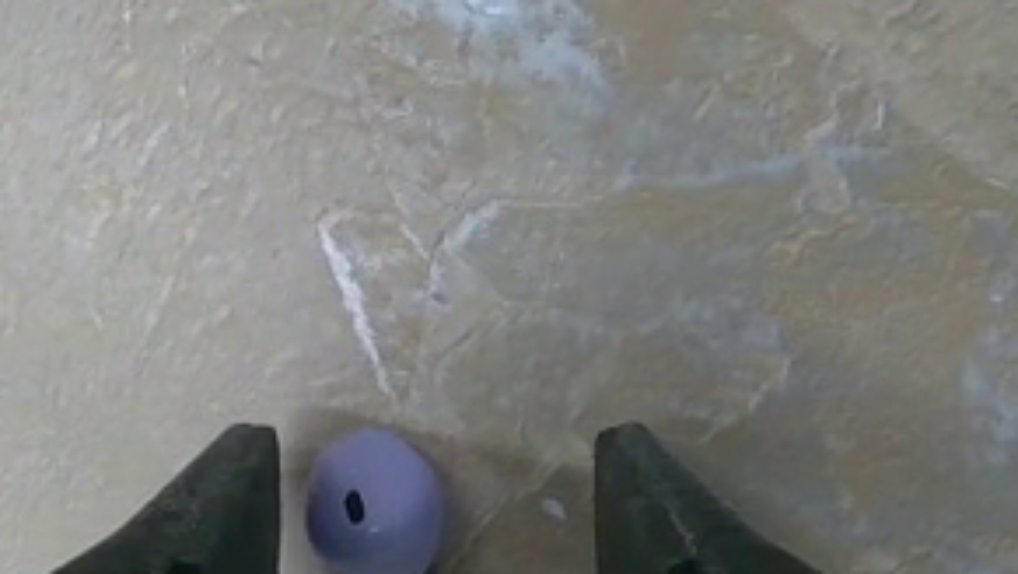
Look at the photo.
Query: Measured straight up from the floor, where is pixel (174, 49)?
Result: 0.000 meters
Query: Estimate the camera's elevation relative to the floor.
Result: 0.154 meters
